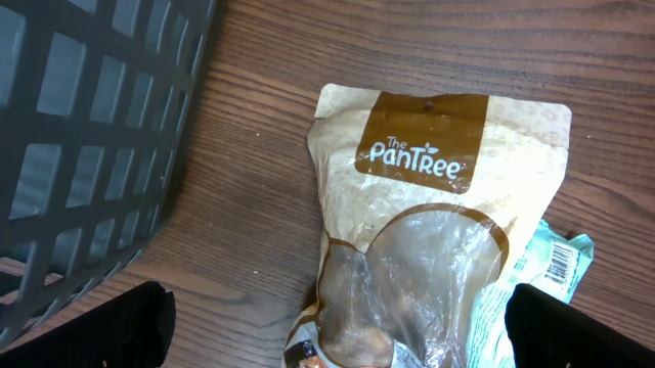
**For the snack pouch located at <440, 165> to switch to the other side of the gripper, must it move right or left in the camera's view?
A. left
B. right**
A

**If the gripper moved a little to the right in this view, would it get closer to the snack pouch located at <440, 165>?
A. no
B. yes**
B

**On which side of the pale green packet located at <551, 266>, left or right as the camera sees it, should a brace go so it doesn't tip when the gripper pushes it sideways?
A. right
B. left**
A

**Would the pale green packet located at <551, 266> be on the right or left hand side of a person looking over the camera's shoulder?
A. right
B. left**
A

